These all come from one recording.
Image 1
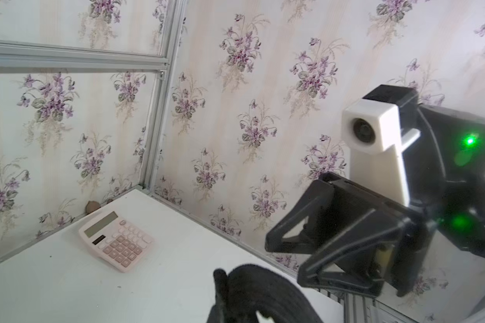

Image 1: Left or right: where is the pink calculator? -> left
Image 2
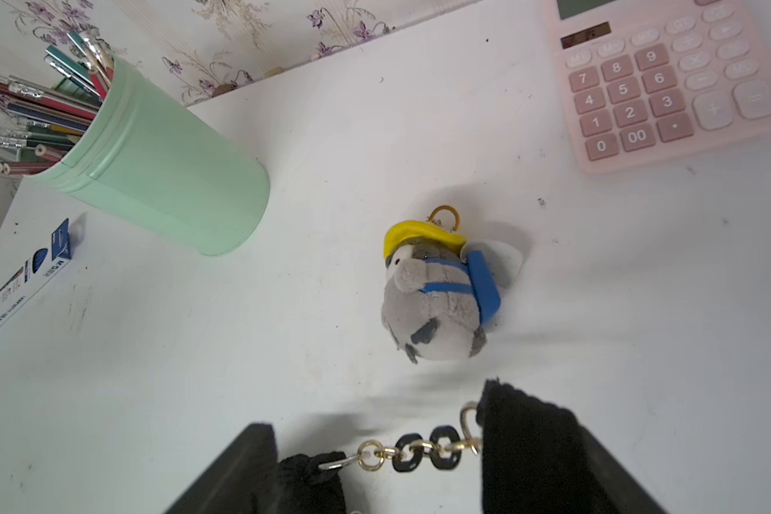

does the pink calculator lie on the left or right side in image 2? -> right
